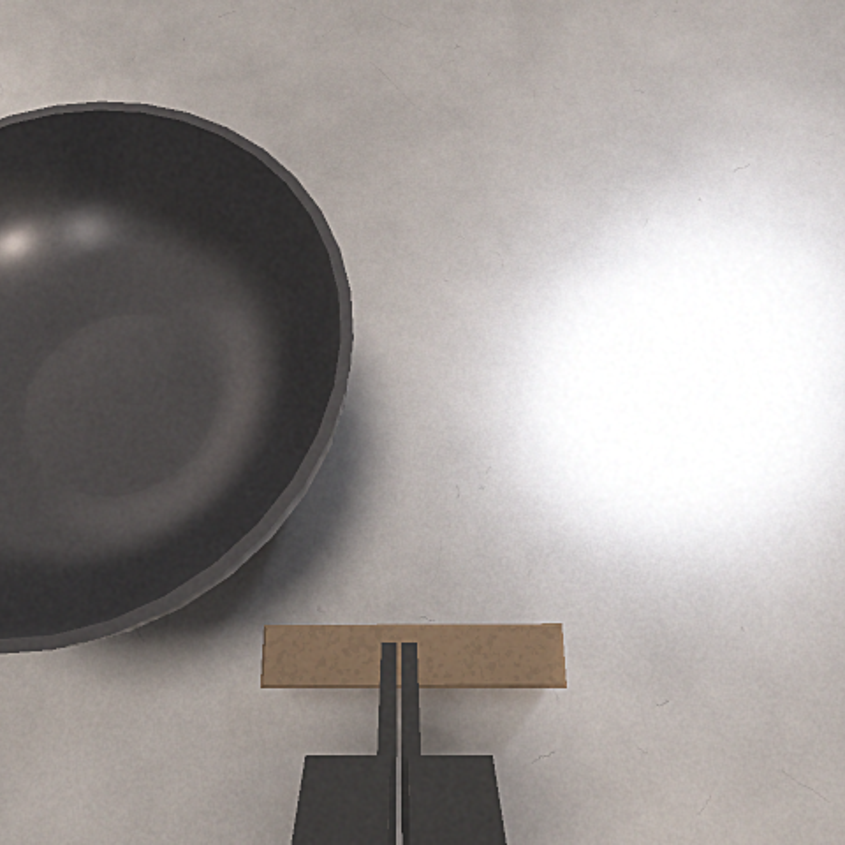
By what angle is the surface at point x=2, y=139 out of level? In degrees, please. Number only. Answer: 82
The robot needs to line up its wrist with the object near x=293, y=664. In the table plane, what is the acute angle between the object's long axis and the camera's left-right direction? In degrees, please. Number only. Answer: 1
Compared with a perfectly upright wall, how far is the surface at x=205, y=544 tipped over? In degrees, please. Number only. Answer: 47
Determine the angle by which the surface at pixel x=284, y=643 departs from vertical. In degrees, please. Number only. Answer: 90
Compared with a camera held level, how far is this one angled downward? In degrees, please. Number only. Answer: 70
